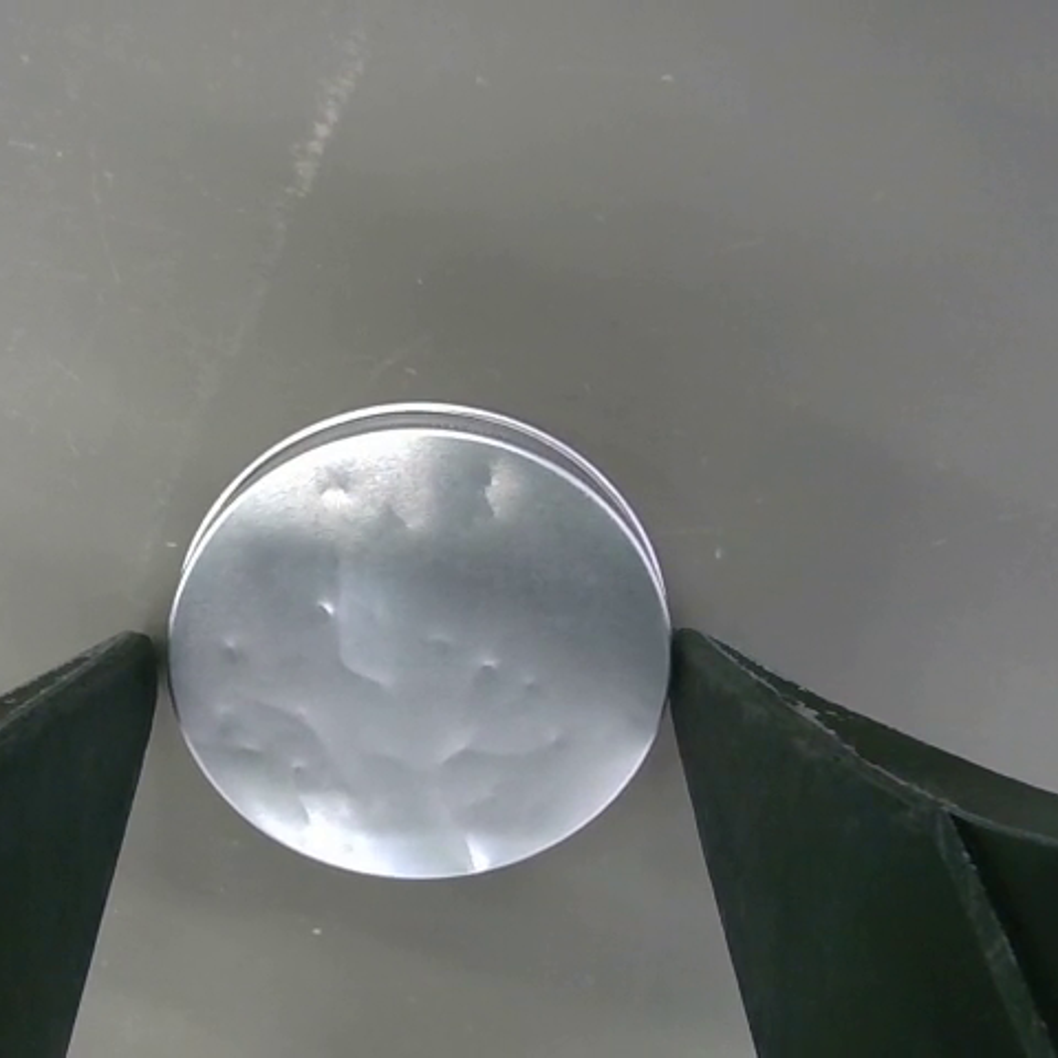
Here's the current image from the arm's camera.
<question>How much jaw opening does the silver disc lid require?</question>
<answer>8.1 centimeters</answer>
